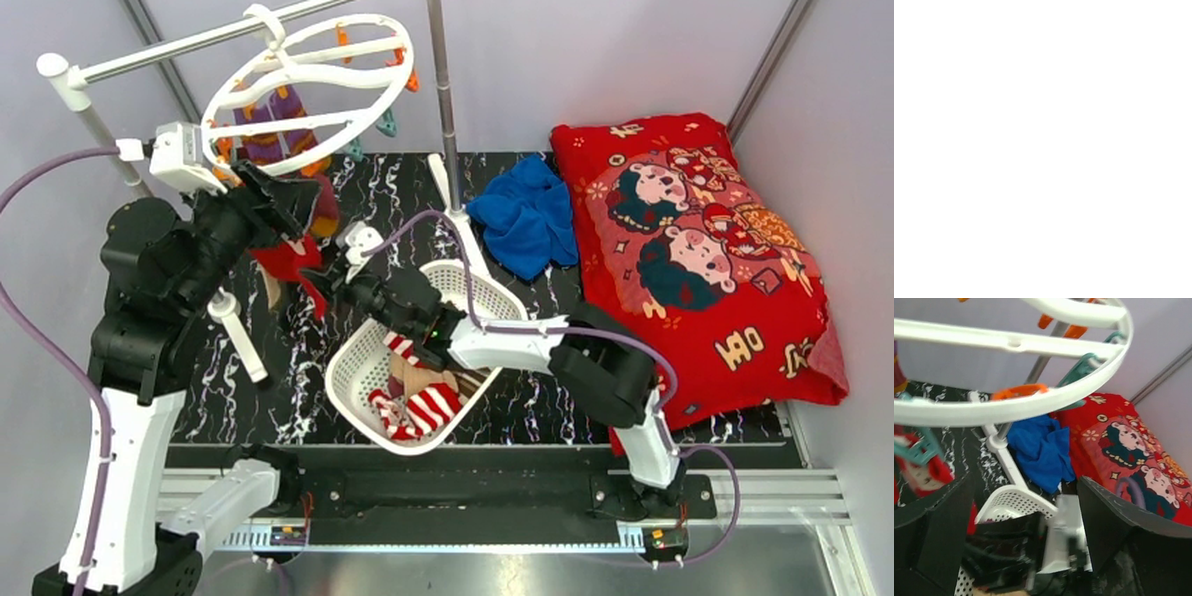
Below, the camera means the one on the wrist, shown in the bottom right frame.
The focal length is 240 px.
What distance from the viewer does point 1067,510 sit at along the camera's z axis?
0.218 metres

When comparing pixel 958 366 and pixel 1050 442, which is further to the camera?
pixel 1050 442

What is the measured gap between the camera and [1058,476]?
73.8 centimetres

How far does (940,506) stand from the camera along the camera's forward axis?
0.088m

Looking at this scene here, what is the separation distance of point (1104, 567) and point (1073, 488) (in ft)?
2.229

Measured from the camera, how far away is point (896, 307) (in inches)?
20.13

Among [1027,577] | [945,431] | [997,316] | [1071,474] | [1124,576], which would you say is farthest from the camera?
[1071,474]

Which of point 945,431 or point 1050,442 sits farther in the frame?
point 1050,442

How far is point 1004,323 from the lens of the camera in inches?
24.06

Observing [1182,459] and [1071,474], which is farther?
[1182,459]

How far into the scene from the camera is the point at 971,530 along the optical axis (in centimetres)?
25.7

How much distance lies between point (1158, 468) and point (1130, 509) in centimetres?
73.4

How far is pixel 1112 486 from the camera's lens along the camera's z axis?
0.720 m

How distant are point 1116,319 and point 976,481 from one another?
495 mm

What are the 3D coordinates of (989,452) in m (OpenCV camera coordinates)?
(-0.152, 0.017, 0.685)

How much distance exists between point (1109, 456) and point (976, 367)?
18.86 inches

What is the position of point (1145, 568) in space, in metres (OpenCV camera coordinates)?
(0.028, 0.034, 0.068)

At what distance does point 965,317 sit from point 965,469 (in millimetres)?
374

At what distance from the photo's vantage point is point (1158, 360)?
89.5 cm

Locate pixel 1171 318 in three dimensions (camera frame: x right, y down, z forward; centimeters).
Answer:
(38.3, -38.6, 74.2)

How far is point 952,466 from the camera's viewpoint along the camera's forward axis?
0.605 metres

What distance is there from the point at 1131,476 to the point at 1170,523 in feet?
2.223

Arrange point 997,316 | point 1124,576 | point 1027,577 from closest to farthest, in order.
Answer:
point 1124,576
point 1027,577
point 997,316
